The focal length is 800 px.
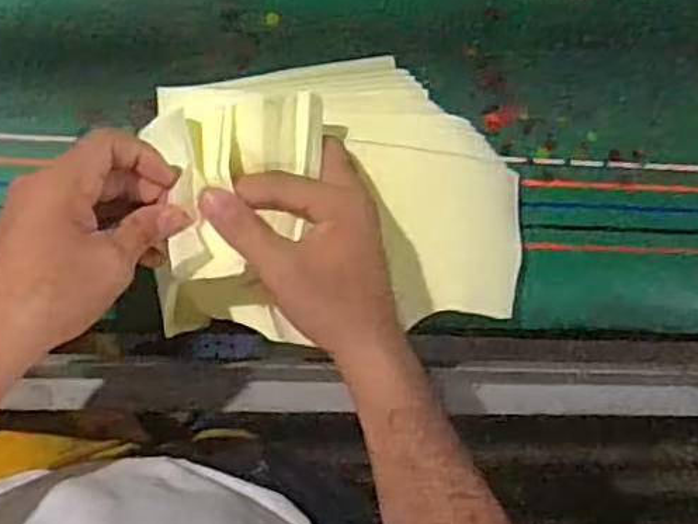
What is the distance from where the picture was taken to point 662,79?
0.61 metres

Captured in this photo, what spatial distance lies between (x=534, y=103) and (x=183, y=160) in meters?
0.28

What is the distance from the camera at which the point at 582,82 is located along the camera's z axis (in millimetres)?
591

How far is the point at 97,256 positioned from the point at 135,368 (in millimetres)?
397

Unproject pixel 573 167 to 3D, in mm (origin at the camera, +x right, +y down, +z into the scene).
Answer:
(161, -69, 605)

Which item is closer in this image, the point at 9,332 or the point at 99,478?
the point at 9,332

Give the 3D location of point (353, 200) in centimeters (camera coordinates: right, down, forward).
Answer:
(0.1, -3.5, 45.5)

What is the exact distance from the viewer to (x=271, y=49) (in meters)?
0.56

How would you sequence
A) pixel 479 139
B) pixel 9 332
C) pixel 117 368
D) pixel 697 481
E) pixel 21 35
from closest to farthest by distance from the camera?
pixel 9 332
pixel 21 35
pixel 479 139
pixel 117 368
pixel 697 481

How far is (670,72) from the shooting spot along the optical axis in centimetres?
61.3

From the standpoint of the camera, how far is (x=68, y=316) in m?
0.39

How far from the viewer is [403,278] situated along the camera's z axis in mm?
539

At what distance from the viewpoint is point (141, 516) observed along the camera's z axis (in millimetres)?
407

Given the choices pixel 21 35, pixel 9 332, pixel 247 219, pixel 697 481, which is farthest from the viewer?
pixel 697 481

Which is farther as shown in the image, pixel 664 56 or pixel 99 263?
pixel 664 56

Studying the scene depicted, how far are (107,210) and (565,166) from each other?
13.29 inches

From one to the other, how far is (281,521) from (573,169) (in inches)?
12.89

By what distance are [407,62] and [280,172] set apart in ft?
0.56

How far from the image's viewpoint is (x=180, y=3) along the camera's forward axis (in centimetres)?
54.2

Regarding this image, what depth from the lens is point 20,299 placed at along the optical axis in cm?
38.0

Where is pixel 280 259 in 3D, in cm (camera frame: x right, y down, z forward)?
(-4.0, -0.2, 44.5)

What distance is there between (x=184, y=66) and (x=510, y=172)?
0.793 feet
